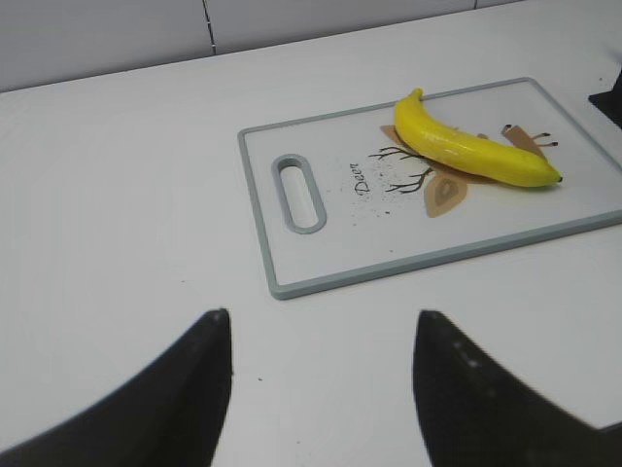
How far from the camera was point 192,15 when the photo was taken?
634 mm

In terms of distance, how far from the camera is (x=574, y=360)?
1.185 ft

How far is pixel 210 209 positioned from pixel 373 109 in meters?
0.229

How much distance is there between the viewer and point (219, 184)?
504 millimetres

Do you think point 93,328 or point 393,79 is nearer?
point 93,328

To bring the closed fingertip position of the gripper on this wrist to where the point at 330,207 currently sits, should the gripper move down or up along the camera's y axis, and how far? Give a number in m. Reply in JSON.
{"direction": "up", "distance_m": 0.044}

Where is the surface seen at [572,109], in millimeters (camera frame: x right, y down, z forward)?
(299, -126, 556)

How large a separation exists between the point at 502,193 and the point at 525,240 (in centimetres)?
5.8

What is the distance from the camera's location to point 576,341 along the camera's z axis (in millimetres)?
372

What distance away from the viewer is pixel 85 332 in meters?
0.396

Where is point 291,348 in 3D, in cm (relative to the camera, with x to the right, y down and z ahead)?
(-1.8, 10.3, 37.7)

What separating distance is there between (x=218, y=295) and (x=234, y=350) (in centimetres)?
5.6

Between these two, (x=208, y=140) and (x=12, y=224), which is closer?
(x=12, y=224)

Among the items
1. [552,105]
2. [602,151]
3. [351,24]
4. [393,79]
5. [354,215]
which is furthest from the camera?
[351,24]

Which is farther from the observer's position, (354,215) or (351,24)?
(351,24)

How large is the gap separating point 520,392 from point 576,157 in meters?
0.489

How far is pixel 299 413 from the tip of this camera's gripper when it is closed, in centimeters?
24.8

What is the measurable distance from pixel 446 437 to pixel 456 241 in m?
0.353

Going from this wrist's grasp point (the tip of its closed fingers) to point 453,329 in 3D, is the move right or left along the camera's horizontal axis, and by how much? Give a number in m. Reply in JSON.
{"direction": "right", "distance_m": 0.029}

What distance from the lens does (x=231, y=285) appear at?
1.374ft

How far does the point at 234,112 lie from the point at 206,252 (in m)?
0.215

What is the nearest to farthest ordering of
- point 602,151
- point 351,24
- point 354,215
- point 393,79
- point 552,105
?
1. point 354,215
2. point 602,151
3. point 552,105
4. point 393,79
5. point 351,24

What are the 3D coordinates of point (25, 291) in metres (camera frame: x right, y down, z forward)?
(-0.255, 0.064, 0.426)

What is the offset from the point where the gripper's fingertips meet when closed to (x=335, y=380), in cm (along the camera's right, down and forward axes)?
(1.4, 8.9, 23.8)

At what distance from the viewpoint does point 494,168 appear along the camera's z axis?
0.457 meters

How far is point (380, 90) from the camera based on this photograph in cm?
60.1

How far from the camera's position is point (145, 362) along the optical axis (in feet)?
1.233
